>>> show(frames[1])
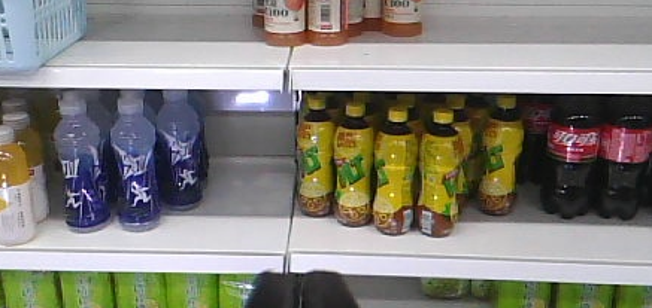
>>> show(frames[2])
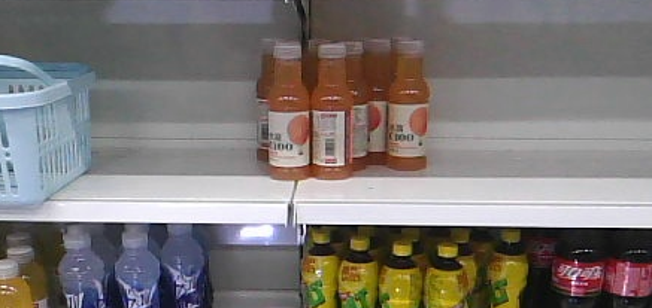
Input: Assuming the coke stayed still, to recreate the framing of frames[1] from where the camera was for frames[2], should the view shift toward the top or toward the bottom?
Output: toward the bottom
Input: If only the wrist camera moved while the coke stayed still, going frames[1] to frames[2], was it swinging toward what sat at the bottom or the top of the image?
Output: the top
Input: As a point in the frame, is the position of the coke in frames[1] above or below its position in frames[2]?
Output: above
